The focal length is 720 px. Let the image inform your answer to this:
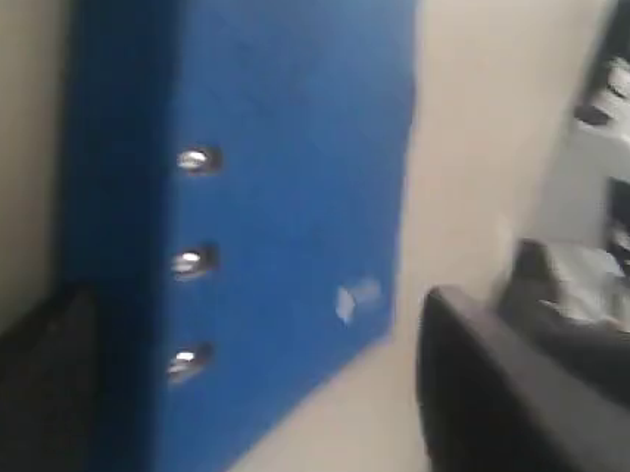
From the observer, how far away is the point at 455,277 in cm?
37.4

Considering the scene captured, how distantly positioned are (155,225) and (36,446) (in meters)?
0.039

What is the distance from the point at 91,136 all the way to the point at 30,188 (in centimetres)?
1.3

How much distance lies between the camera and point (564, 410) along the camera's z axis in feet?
0.293

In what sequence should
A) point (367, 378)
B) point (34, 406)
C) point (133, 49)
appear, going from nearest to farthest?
point (34, 406), point (133, 49), point (367, 378)

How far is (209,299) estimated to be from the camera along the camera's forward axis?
0.131 metres

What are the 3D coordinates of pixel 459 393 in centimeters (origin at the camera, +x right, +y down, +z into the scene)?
(2.1, 2.2, 10.7)

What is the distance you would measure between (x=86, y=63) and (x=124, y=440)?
0.207ft

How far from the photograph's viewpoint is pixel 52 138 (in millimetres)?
118

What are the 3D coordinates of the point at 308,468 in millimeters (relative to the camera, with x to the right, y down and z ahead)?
(-2, 73, 234)

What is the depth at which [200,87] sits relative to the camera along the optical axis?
0.397 ft

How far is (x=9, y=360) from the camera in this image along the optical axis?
91 mm

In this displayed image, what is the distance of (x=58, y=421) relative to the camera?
4.03 inches

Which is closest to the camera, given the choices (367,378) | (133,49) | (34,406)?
(34,406)

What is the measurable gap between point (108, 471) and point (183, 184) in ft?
0.163

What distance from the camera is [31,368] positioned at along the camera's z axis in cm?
9.1

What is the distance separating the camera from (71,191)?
120mm

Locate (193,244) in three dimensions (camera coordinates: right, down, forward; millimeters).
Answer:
(-21, 2, 124)

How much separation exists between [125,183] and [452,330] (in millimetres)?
57

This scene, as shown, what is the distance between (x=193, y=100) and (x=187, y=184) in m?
0.014

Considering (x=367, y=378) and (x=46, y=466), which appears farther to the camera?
(x=367, y=378)

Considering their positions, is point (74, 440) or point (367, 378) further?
point (367, 378)

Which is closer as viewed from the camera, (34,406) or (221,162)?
(34,406)
